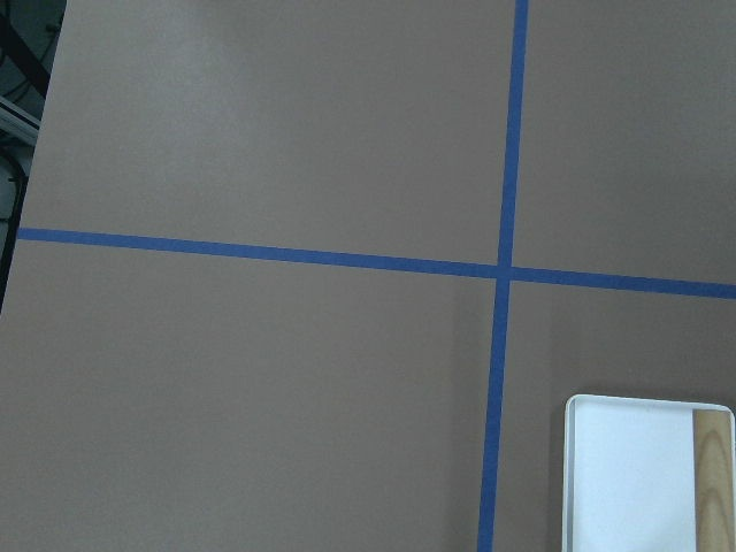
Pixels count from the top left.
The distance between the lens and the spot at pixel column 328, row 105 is 42.9 cm.
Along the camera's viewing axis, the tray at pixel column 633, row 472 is 35.5 cm out.
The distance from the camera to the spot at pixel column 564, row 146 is 40.0 cm.
